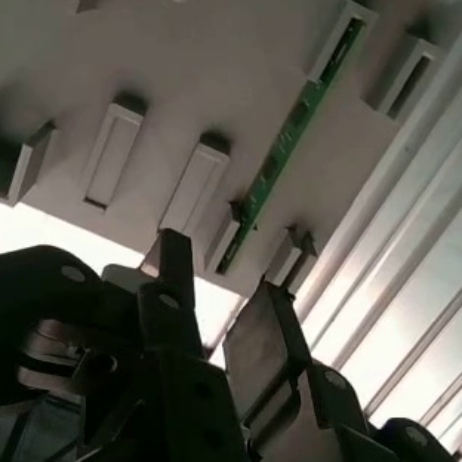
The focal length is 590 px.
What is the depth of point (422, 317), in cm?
35.8
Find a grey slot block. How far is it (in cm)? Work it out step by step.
Pixel: (123, 122)
Edges: (92, 205), (132, 97)
Span in the image = sqrt((132 - 92)^2 + (205 - 97)^2) = 115 px
Physical span ≈ 5.9 cm
Distance = focal length * physical span / span in the image = 590 * 5.9 / 115 = 30.3 cm
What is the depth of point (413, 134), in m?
0.302
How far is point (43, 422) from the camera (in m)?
1.502
